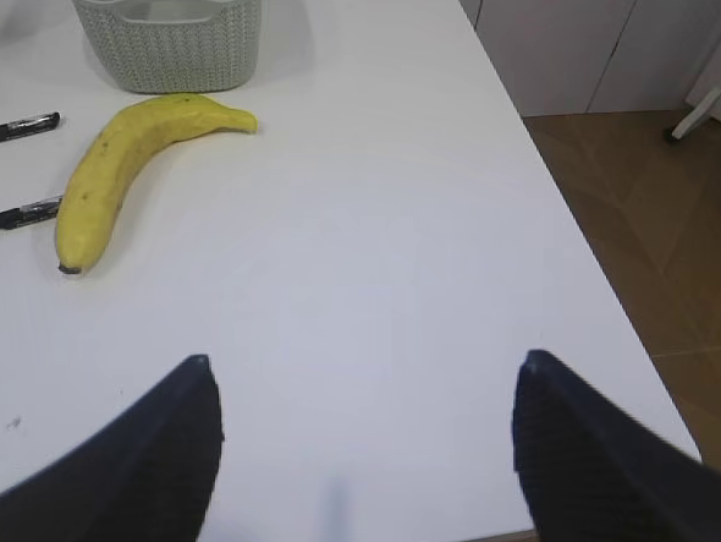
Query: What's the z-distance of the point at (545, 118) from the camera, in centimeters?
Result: 164.1 centimeters
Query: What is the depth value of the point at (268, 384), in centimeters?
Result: 36.8 centimeters
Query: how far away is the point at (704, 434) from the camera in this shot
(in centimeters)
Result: 109.3 centimeters
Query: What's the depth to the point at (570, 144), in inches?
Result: 62.1 inches
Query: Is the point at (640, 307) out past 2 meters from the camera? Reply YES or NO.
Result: NO
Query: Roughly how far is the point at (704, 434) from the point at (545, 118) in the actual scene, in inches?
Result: 35.8 inches
